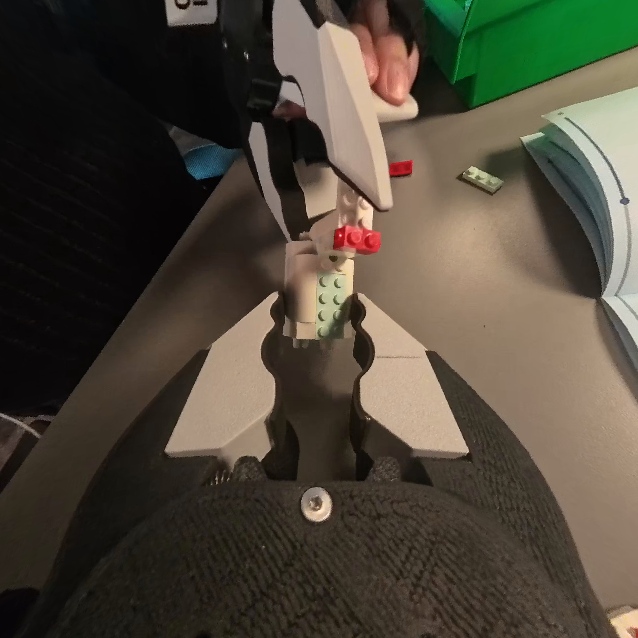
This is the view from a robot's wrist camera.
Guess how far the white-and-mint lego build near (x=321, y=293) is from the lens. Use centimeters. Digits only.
12.7
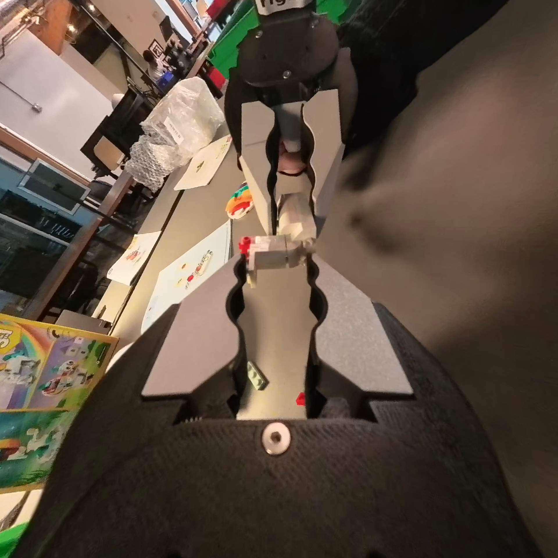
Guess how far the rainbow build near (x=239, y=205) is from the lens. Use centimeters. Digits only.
31.4
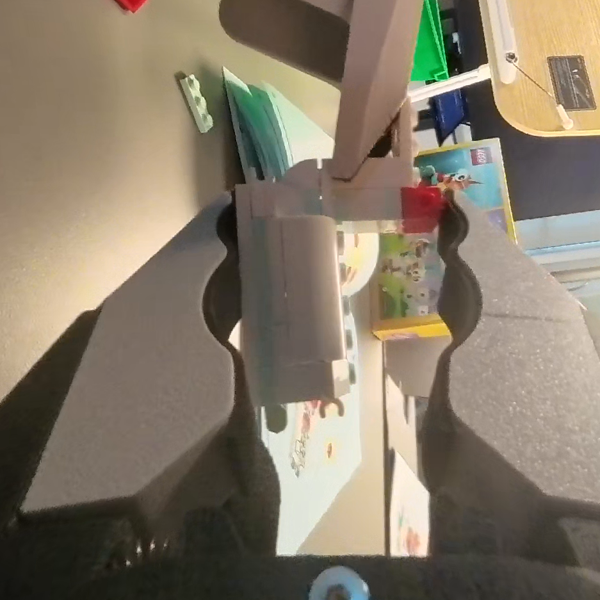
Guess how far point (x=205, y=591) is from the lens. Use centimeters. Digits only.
5.6
